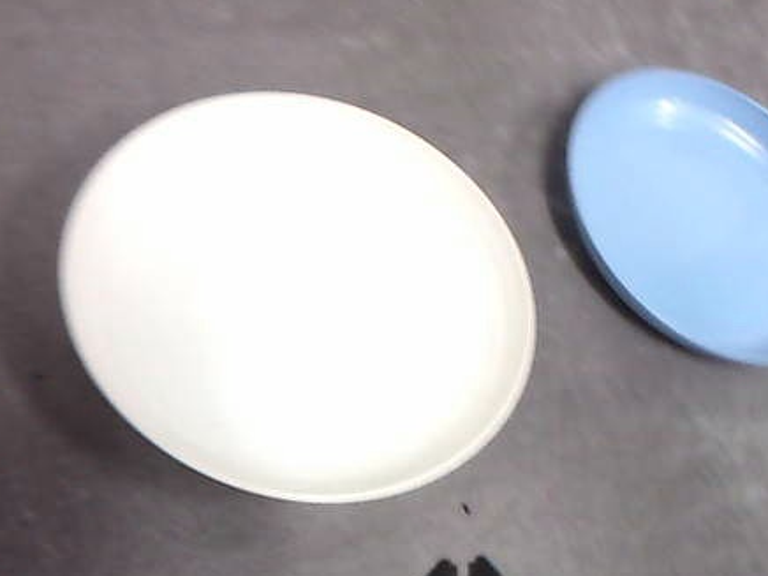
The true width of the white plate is 20.2 centimetres.
